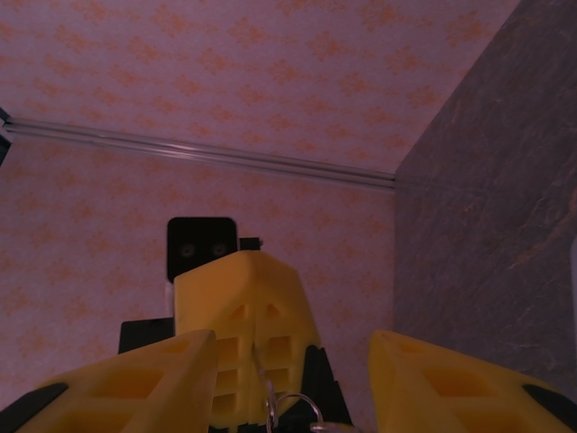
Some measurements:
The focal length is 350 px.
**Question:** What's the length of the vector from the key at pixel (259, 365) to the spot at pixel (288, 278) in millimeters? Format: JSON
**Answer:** {"value_mm": 31}

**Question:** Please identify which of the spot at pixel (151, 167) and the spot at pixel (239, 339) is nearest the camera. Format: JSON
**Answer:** {"value": "spot at pixel (239, 339)"}

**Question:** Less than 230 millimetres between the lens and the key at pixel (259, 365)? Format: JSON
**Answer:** {"value": true}

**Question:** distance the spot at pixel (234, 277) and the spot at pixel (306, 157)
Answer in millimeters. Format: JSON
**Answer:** {"value_mm": 757}

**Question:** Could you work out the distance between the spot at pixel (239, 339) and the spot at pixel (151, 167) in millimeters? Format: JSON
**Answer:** {"value_mm": 824}

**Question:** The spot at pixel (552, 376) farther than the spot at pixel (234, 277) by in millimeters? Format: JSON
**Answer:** {"value_mm": 185}

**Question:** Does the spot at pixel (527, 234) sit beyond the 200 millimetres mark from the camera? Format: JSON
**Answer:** {"value": true}

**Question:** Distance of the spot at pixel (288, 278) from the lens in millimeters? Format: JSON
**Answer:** {"value_mm": 126}

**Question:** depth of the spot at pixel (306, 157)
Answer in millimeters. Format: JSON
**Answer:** {"value_mm": 853}

